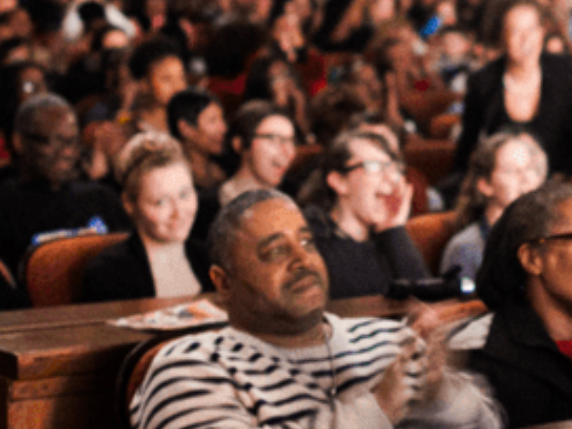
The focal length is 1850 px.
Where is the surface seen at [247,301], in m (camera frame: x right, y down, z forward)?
(-0.05, 0.11, 2.46)

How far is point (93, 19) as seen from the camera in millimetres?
9194

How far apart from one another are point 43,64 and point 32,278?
11.2 feet

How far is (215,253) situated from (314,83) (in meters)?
5.09

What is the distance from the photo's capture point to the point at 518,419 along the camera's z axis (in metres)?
2.53

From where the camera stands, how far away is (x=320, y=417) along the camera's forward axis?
223 cm

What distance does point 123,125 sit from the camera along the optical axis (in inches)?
207

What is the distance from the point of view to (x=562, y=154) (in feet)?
18.3

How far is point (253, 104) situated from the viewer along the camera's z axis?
501cm

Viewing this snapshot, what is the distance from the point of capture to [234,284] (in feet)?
8.09

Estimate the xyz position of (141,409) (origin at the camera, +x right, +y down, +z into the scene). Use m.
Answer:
(-0.18, 0.24, 2.36)

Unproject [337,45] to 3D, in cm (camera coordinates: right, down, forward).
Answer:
(25, -79, 877)

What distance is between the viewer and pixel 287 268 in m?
2.44

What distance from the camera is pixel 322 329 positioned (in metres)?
2.54

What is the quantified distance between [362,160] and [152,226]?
0.47 metres

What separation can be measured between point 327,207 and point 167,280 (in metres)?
0.46
